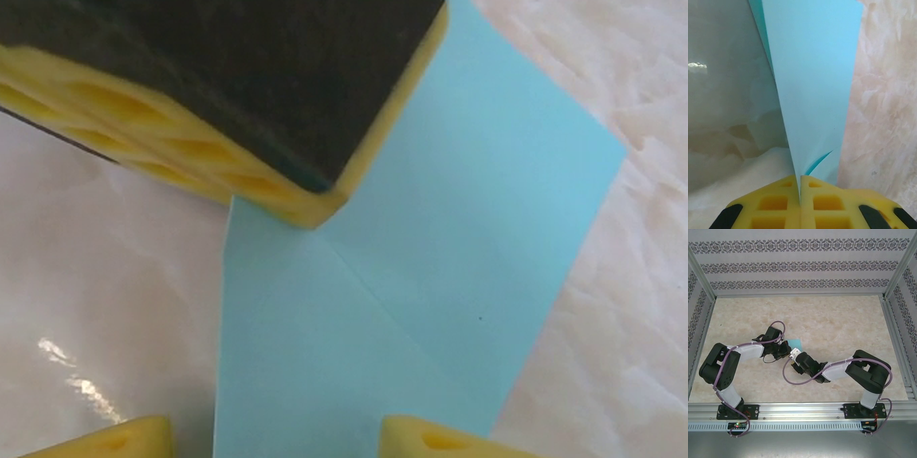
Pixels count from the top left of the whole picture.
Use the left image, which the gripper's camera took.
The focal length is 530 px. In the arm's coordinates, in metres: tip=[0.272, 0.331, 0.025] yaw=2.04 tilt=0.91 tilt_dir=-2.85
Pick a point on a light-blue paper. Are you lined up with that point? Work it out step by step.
Light-blue paper: pixel (408, 316)
Where the gripper would land if lowered straight down: (263, 447)
Gap right in the image ≈ 0.035 m
Gap up in the image ≈ 0.028 m
Image right, in the arm's axes = (cos(yaw), sin(yaw)) = (cos(2.04), sin(2.04)) = (-0.452, 0.892)
Image up, in the arm's axes = (-sin(yaw), cos(yaw)) = (-0.892, -0.452)
Move = gap right × image right + gap up × image up = 0.035 × (-0.452, 0.892) + 0.028 × (-0.892, -0.452) = (-0.041, 0.019) m
Goal = tip + move = (0.272, 0.331) + (-0.041, 0.019) = (0.231, 0.350) m
Length of the move = √((-0.041)² + 0.019²) = 0.045 m
Lined up (within 0.02 m)? 0.045 ≥ 0.02, so no
